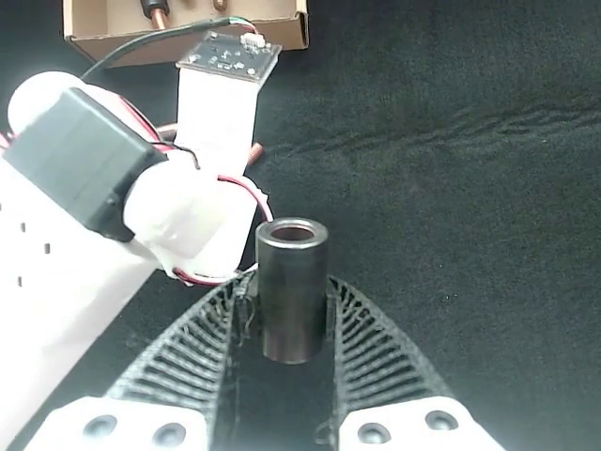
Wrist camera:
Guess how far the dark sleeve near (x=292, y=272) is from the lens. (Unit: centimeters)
I'd estimate 10.9 cm.
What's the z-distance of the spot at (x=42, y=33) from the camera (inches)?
Estimated at 13.0 in.
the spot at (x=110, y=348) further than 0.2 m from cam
yes
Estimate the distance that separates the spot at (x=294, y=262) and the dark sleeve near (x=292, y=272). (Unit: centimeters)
About 0.3 cm.
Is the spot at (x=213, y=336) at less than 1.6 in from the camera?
no
